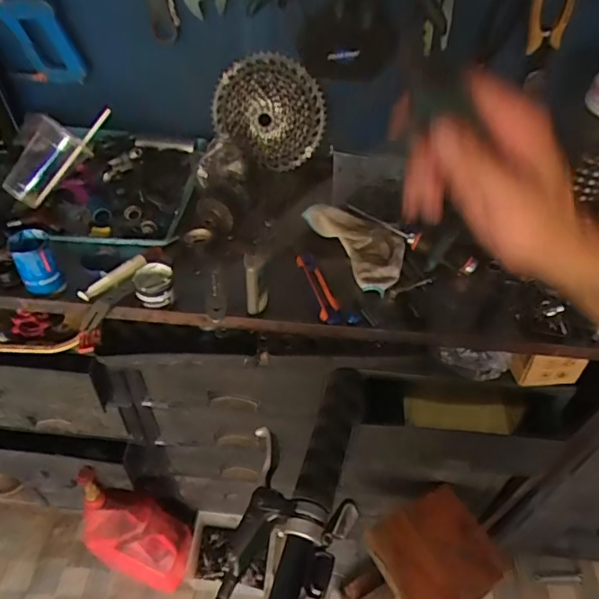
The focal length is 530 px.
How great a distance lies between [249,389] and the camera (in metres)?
0.916

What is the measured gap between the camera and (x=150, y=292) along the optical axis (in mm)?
704

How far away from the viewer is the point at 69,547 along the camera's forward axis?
1363 millimetres

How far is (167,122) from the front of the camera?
0.944 m

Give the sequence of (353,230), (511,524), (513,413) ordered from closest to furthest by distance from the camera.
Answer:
(353,230) < (513,413) < (511,524)

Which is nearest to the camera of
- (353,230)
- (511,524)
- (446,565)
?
(353,230)

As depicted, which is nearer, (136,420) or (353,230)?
(353,230)

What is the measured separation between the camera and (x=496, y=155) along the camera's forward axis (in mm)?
304

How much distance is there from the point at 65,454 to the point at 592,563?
4.393 feet

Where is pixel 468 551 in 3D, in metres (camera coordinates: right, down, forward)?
(0.328, 0.491, 1.035)

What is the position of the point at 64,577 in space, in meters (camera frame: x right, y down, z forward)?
(-0.579, 0.685, 1.308)

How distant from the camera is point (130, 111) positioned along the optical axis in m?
0.949

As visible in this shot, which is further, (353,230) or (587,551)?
(587,551)

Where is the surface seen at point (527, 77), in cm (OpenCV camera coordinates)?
(35.8, -34.8, 83.4)

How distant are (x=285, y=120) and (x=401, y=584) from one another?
856mm

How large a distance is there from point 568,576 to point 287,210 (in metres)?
1.236

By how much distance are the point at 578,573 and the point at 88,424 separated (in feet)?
4.214

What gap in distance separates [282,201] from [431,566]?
73.2cm

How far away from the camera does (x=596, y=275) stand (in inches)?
13.39

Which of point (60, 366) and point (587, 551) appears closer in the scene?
point (60, 366)

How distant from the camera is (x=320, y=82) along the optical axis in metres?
0.848

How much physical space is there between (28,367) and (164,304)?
0.871 ft

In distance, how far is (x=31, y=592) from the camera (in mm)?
1305
